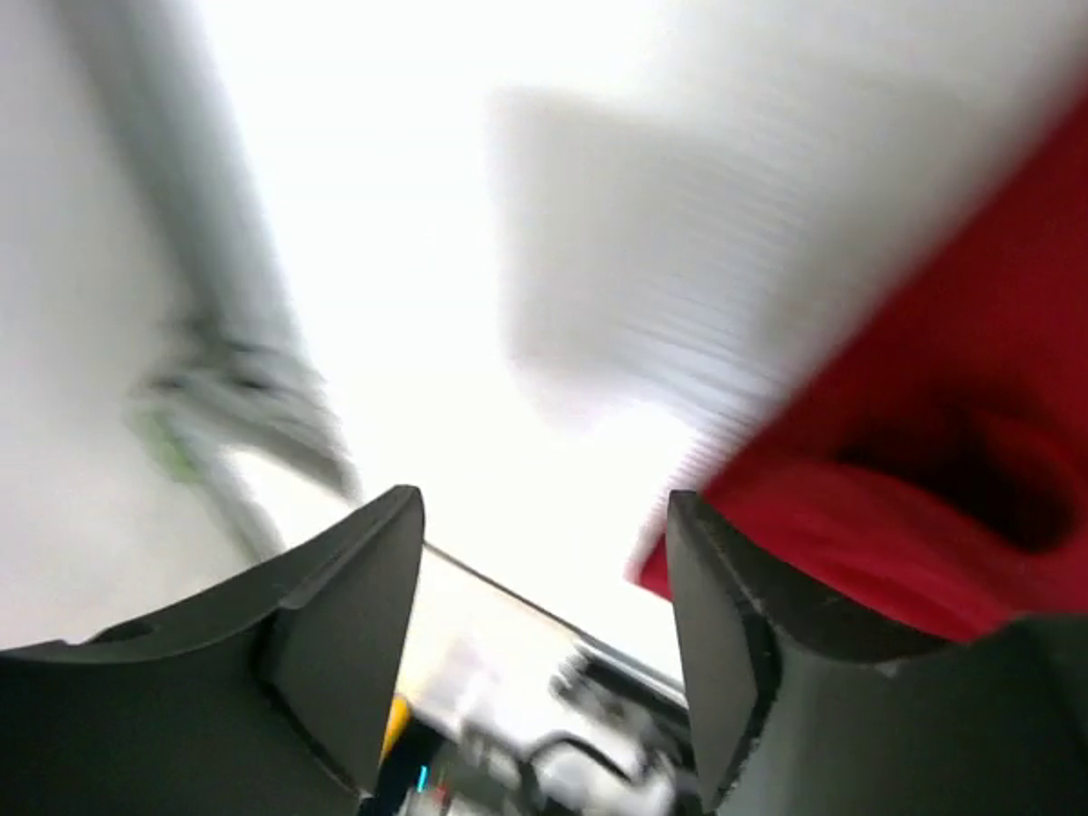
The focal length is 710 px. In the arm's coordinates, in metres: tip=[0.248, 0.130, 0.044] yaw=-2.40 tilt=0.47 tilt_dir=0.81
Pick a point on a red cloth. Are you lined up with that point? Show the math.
Red cloth: pixel (961, 476)
Where the gripper would land: (620, 377)
Offset right in the image ≈ 0.075 m
Offset up in the image ≈ 0.012 m, after correcting for the viewing angle (in raw pixels, the point is below the landing spot)
Image right, in the arm's axes = (cos(yaw), sin(yaw)) = (cos(-2.40), sin(-2.40)) = (-0.737, -0.675)
Image up, in the arm's axes = (-sin(yaw), cos(yaw)) = (0.675, -0.737)
Move = offset right · image right + offset up · image up = 0.075 · (-0.737, -0.675) + 0.012 · (0.675, -0.737) = (-0.047, -0.059) m
Goal = tip + move = (0.248, 0.130) + (-0.047, -0.059) = (0.201, 0.071) m
Distance to move = √((-0.047)² + (-0.059)²) = 0.075 m
Lined up (within 0.02 m)? 0.075 ≥ 0.02, so no
